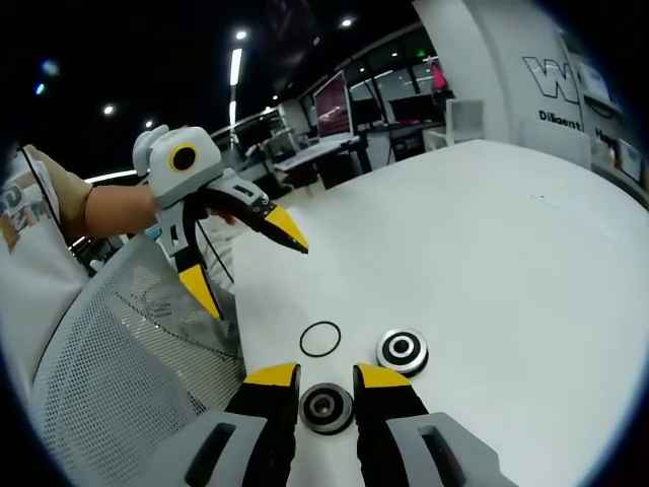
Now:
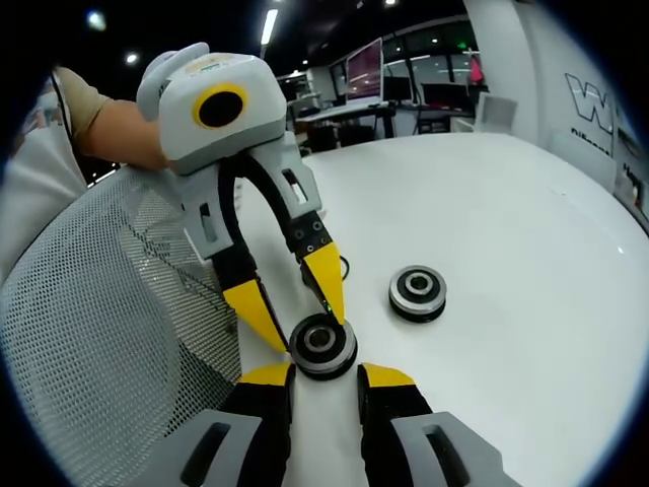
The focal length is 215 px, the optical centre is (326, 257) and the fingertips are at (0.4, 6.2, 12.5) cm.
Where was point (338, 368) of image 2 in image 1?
[339, 426]
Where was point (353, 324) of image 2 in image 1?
[348, 386]
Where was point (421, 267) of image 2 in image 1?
[403, 329]
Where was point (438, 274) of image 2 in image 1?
[418, 333]
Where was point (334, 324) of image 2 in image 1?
[333, 394]
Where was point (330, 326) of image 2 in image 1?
[330, 395]
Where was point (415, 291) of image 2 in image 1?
[398, 355]
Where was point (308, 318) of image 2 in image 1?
[311, 388]
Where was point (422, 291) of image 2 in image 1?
[404, 354]
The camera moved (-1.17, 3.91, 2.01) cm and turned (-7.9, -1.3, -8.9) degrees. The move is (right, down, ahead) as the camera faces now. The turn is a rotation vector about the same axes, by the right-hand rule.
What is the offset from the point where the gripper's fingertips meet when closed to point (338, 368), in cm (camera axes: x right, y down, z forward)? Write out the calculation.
Same point in image 1: (339, 426)
Lens distortion: too large to triangulate
Estimated depth ≈ 11.5 cm
Right of the camera ≈ 0.7 cm
Down from the camera ≈ 6.5 cm
Offset = (right, down, depth) - fingertips = (0.7, 6.5, 11.5) - (0.4, 6.2, 12.5) = (0.3, 0.3, -1.0) cm
Between the fingers? yes
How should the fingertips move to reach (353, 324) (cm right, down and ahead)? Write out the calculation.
Same point in image 1: (348, 386)
Lens distortion: too large to triangulate
Estimated depth ≈ 14.9 cm
Right of the camera ≈ 1.9 cm
Down from the camera ≈ 4.8 cm
Offset = (right, down, depth) - fingertips = (1.9, 4.8, 14.9) - (0.4, 6.2, 12.5) = (1.5, -1.4, 2.4) cm
Between the fingers? no
